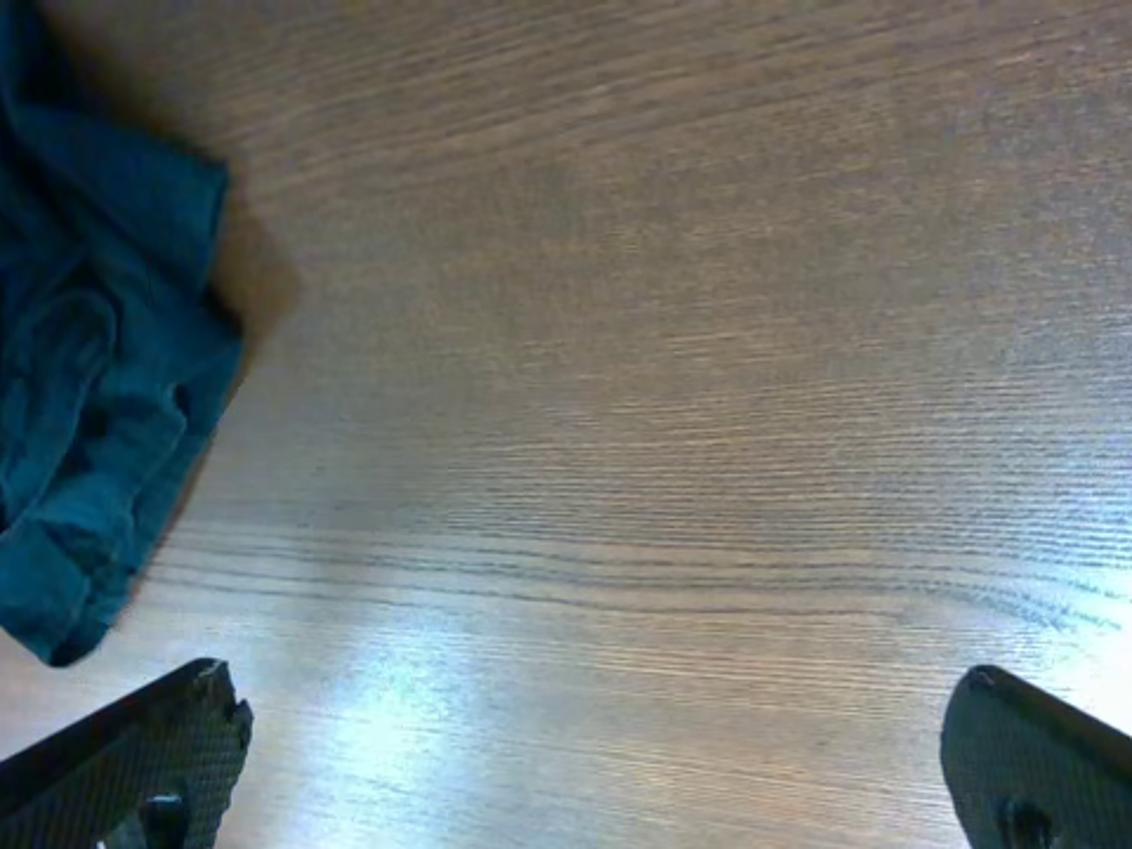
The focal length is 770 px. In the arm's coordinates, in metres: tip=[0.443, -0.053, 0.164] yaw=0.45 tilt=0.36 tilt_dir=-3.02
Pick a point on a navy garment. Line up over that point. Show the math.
Navy garment: pixel (36, 402)
Where the gripper would land: (775, 373)
Error right in the picture: about -0.317 m
Error up in the picture: about -0.036 m
Picture right, in the arm's axes = (cos(yaw), sin(yaw)) = (cos(0.45), sin(0.45)) = (0.900, 0.435)
Picture up, in the arm's axes = (-sin(yaw), cos(yaw)) = (-0.435, 0.900)
Move = error right * picture right + error up * picture up = -0.317 * (0.900, 0.435) + (-0.036) * (-0.435, 0.900) = (-0.270, -0.170) m
Goal = tip + move = (0.443, -0.053) + (-0.270, -0.170) = (0.173, -0.223) m
Distance to move = sqrt((-0.270)^2 + (-0.170)^2) = 0.319 m
Lined up before moving (within 0.02 m)? 0.319 >= 0.02, so no
